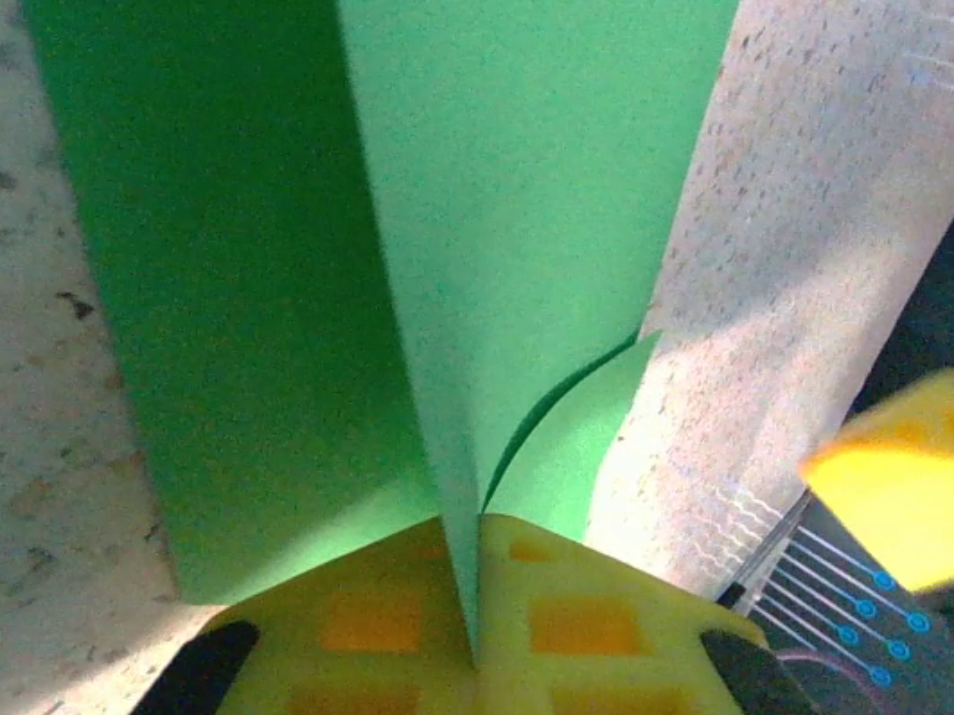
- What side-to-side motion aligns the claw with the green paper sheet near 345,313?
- Left 0.6 inches.
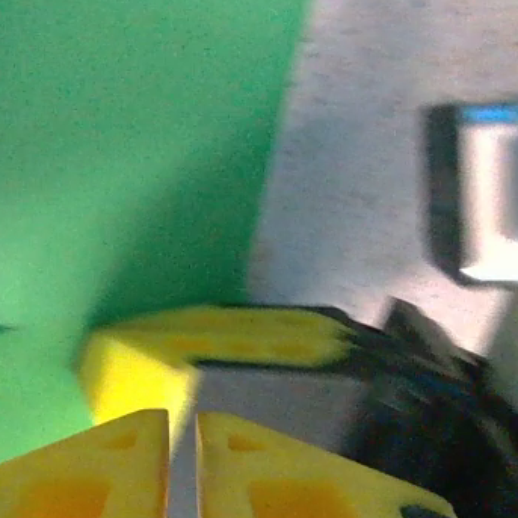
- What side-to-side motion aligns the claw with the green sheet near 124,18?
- Left 0.5 inches.
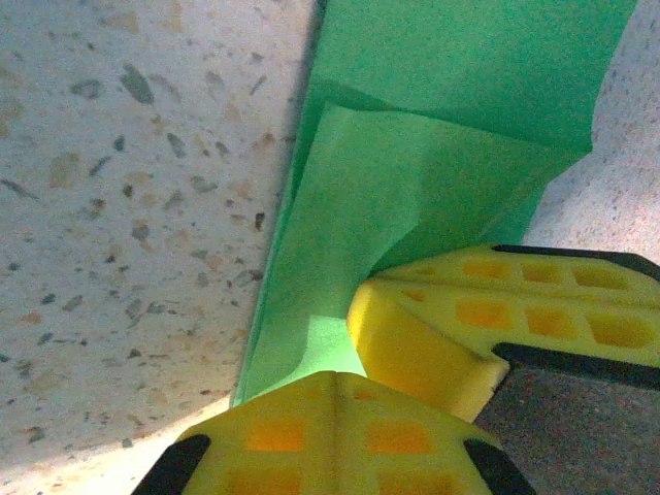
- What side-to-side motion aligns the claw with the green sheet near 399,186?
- Right 0.5 inches.
